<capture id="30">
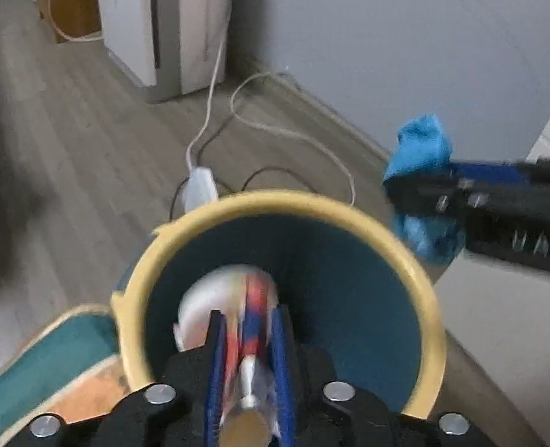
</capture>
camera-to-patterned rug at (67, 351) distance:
25.6 cm
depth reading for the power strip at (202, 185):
63.6 cm
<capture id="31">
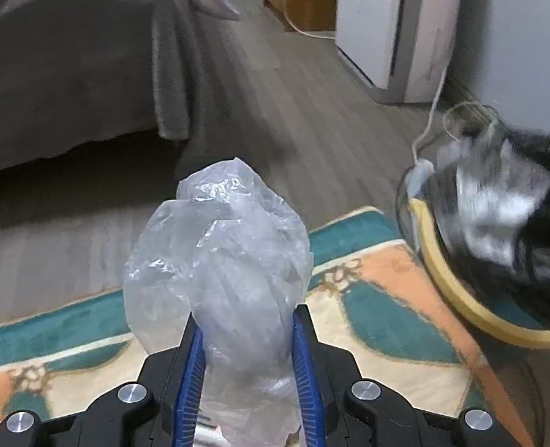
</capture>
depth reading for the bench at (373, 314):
34.9 cm
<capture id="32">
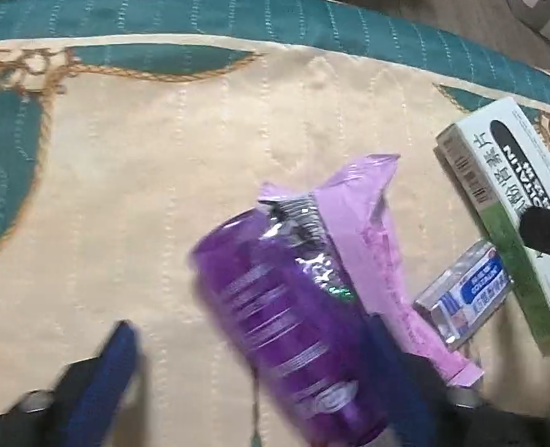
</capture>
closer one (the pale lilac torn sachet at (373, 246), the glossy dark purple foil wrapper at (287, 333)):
the glossy dark purple foil wrapper
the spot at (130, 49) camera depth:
15.9 cm
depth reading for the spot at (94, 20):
15.8 cm
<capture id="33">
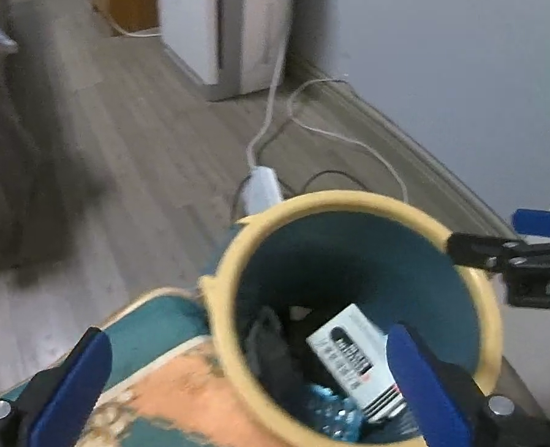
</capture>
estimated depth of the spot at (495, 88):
56.5 cm
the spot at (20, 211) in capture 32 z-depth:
13.2 cm
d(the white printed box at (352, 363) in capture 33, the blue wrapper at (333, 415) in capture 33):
7.3 cm
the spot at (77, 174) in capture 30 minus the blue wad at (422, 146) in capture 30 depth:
54.0 cm
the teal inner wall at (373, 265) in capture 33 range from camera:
43.1 cm
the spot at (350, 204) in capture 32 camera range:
13.6 cm
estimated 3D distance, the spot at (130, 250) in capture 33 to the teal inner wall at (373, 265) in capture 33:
41.8 cm
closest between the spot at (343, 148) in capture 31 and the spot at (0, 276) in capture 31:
the spot at (0, 276) in capture 31
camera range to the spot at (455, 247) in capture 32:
17.1 cm
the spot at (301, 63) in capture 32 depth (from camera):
17.7 cm
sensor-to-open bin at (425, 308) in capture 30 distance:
30.1 cm
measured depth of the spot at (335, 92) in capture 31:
111.7 cm
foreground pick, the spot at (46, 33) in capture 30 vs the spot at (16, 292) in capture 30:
the spot at (16, 292) in capture 30
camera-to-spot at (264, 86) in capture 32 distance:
17.1 cm
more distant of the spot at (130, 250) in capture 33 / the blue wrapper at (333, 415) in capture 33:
the spot at (130, 250) in capture 33
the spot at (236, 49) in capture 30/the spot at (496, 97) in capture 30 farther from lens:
the spot at (236, 49) in capture 30
